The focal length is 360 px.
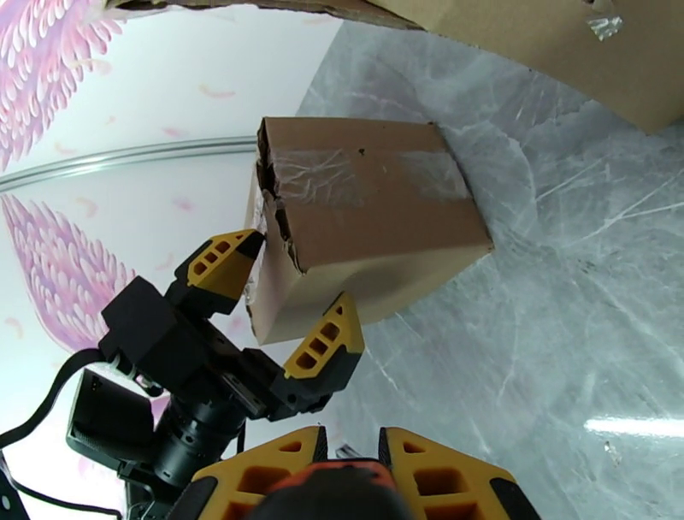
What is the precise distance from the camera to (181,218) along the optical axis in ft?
2.391

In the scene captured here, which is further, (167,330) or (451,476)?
(167,330)

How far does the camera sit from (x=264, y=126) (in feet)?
0.817

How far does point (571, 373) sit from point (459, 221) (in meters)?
0.144

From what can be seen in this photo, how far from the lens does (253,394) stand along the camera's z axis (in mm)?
209

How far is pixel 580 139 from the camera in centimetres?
18.3

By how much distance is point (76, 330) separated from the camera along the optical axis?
604 mm

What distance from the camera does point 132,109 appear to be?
1.809 feet

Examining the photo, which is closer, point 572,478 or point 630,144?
point 630,144

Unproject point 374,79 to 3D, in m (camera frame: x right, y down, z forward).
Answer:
(0.028, -0.226, 0.409)

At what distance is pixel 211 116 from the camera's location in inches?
26.14

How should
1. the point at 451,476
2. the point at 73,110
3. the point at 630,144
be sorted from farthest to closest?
1. the point at 73,110
2. the point at 630,144
3. the point at 451,476

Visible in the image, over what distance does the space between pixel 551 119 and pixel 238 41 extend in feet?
1.577

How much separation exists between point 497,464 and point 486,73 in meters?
0.346

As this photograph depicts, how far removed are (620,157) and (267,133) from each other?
0.780 feet

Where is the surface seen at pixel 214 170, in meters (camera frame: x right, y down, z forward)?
(-0.315, -0.205, 0.768)

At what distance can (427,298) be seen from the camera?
0.369m

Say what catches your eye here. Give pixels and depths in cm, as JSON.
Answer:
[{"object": "taped box", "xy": [376, 215], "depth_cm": 24.7}, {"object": "grey tabletop", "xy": [556, 292], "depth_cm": 21.9}]
